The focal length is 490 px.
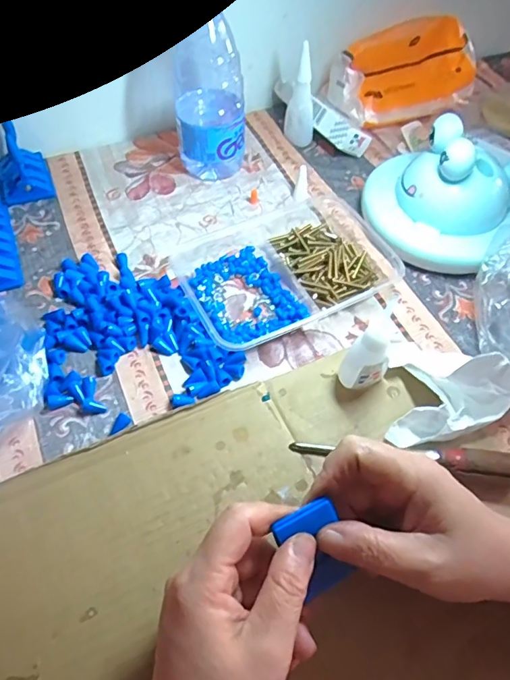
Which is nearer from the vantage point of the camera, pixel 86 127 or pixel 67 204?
pixel 67 204

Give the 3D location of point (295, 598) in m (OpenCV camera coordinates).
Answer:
(0.019, 0.120, 0.228)

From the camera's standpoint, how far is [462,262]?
414mm

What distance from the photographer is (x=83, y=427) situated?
339mm

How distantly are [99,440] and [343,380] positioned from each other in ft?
0.572

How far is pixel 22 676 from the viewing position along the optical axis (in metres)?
0.256

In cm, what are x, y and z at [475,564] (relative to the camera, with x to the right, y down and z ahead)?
(10.8, 11.0, 24.1)

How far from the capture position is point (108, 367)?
1.180 ft

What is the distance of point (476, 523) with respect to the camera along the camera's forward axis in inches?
9.78

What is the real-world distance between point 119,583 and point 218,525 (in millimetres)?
92

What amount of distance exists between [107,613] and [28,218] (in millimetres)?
350

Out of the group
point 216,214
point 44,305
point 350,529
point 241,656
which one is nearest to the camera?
point 241,656

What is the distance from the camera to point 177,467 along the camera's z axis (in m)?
0.323

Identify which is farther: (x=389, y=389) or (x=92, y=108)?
(x=92, y=108)

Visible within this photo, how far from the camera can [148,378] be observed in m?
0.363

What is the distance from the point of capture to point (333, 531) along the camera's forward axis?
247mm

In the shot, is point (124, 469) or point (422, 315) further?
point (422, 315)

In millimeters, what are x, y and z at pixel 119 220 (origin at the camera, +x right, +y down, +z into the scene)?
(-127, -112, 461)

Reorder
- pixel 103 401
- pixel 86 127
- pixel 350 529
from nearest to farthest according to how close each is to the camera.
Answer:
pixel 350 529 < pixel 103 401 < pixel 86 127

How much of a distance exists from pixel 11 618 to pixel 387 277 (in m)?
0.359

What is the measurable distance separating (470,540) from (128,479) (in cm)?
20.1

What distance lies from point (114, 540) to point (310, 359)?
0.605 ft

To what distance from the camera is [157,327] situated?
37.9 cm
